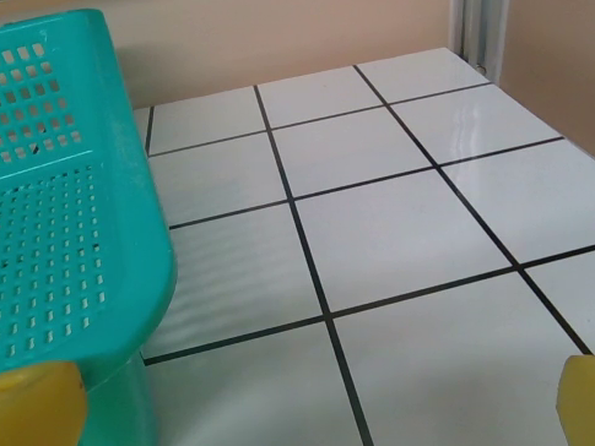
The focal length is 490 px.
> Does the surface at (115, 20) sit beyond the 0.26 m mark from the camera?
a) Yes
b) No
a) Yes
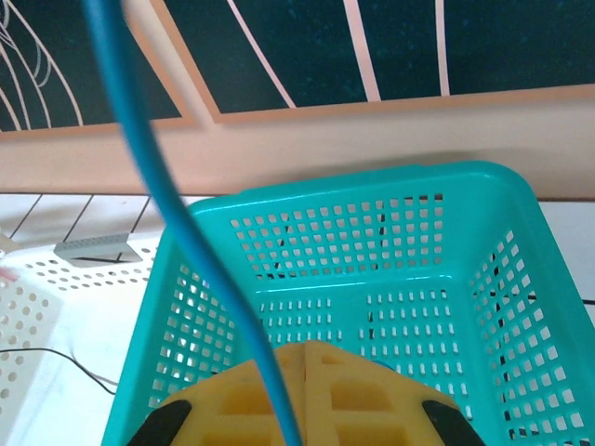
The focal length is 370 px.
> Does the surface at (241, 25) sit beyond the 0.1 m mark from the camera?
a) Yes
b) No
a) Yes
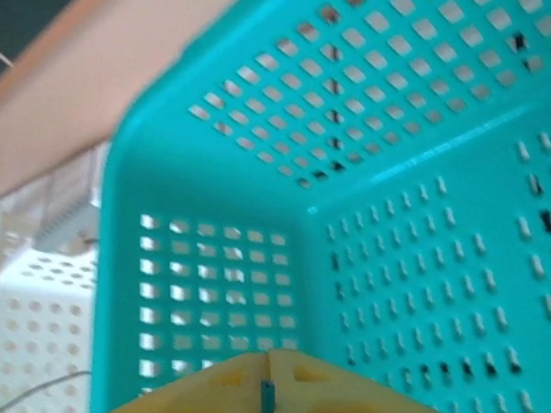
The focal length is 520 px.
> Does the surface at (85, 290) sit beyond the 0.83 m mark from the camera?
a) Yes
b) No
b) No
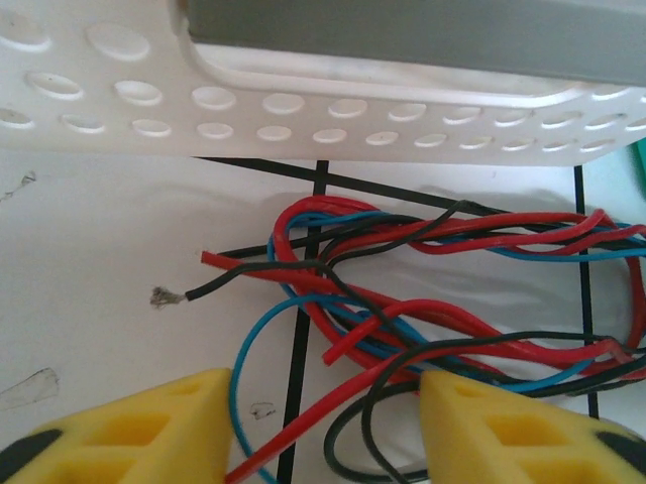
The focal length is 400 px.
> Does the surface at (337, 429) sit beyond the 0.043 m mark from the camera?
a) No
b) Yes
b) Yes
